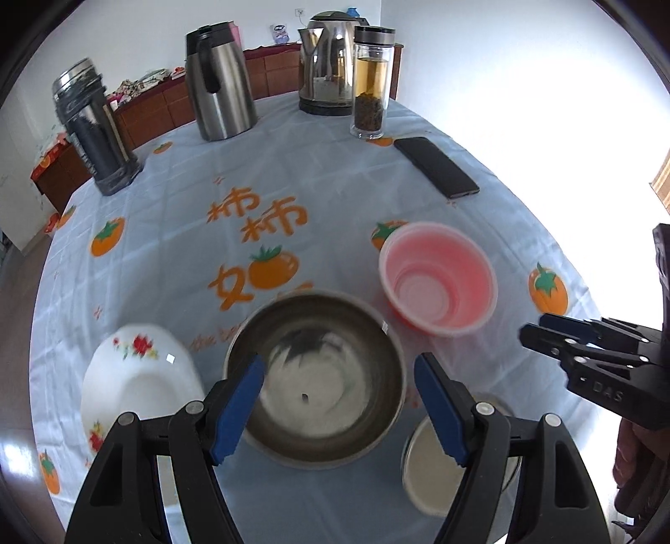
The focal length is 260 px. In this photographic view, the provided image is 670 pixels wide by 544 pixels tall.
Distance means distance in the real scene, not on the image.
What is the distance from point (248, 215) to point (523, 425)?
34.3cm

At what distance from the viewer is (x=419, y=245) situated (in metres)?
0.252

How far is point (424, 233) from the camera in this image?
244 millimetres

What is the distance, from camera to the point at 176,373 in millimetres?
191

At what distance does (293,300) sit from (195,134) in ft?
1.789

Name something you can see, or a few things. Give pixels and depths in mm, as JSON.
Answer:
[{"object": "white plate", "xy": [138, 377], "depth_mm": 195}, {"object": "pale blue cloth", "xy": [335, 176], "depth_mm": 353}]

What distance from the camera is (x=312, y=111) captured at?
46.5 centimetres

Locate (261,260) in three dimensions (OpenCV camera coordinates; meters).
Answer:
(-0.087, -0.032, 0.281)

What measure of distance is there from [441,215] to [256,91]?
211.2cm

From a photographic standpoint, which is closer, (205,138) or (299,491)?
(299,491)

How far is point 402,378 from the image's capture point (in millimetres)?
164

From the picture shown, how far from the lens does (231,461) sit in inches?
7.06

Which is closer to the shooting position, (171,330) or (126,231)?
(171,330)

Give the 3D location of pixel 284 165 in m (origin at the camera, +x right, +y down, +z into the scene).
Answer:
(-0.085, -0.194, 0.368)

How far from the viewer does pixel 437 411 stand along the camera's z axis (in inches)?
3.34

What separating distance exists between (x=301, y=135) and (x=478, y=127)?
1.529 m

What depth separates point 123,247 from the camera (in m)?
0.299

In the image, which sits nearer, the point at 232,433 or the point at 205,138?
the point at 232,433
